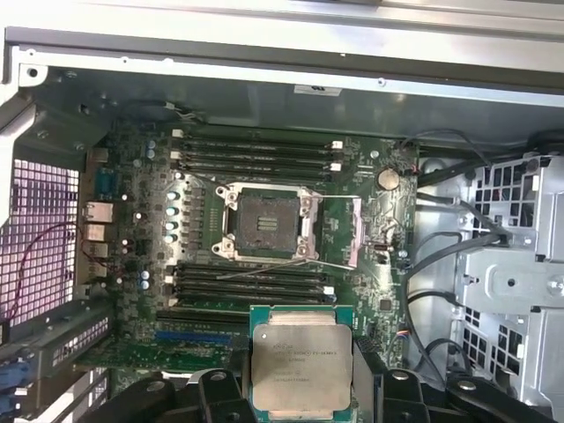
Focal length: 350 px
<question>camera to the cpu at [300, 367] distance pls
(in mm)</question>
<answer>Depth: 150mm.</answer>
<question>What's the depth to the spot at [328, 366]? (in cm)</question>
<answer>About 15.1cm.</answer>
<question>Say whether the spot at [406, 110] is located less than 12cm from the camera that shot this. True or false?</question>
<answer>False</answer>
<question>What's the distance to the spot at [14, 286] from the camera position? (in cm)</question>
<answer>It's about 22.9cm away.</answer>
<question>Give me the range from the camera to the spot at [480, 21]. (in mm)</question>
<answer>Maybe 357mm.</answer>
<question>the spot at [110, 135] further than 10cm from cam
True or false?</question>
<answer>True</answer>
